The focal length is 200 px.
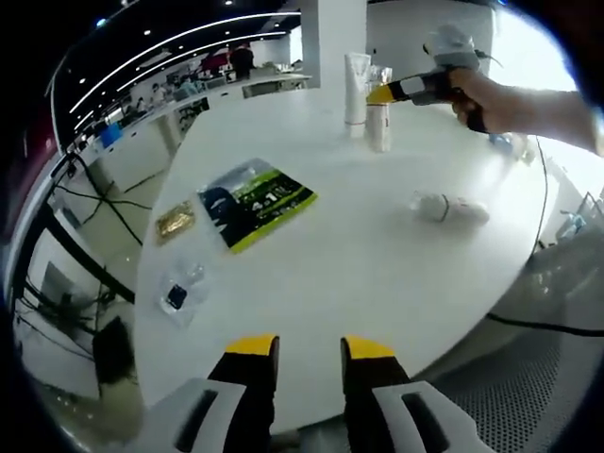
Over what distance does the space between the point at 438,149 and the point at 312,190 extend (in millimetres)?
343

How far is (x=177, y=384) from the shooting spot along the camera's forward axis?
0.113 metres

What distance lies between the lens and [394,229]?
0.206m

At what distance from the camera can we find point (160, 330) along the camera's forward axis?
142mm

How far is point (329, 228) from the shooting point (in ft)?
0.686

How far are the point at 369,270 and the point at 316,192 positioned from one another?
0.406 feet

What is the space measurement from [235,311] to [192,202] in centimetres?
18.8

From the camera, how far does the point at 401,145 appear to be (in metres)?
0.345

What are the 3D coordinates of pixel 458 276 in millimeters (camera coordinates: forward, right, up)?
(166, 153, -31)

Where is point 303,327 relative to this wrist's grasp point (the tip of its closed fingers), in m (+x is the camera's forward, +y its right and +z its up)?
(0.025, -0.004, -0.014)

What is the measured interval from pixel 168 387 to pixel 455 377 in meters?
0.250

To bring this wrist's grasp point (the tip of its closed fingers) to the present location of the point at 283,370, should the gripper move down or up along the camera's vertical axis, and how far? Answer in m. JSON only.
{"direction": "down", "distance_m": 0.043}

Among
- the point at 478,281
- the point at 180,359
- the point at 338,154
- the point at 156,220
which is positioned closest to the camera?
the point at 180,359

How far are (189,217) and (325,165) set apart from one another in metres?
0.212

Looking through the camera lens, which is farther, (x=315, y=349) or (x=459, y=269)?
(x=459, y=269)

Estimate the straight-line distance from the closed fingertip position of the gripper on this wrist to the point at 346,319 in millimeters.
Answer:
42

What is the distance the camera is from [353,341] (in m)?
0.096

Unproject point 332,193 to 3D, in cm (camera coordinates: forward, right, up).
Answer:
(24.4, 2.7, 6.5)

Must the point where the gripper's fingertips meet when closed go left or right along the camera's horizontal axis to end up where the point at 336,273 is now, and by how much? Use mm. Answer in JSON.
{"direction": "right", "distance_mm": 25}

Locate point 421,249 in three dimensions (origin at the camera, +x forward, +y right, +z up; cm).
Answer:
(18.9, 11.6, -0.4)

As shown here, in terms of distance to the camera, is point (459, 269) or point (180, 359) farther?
point (459, 269)

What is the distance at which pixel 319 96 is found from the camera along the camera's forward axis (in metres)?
0.665

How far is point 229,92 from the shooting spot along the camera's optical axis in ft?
5.191

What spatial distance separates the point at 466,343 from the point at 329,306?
13.7 centimetres

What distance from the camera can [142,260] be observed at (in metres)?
0.193

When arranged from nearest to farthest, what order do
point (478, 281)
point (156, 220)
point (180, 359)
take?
point (180, 359) → point (478, 281) → point (156, 220)
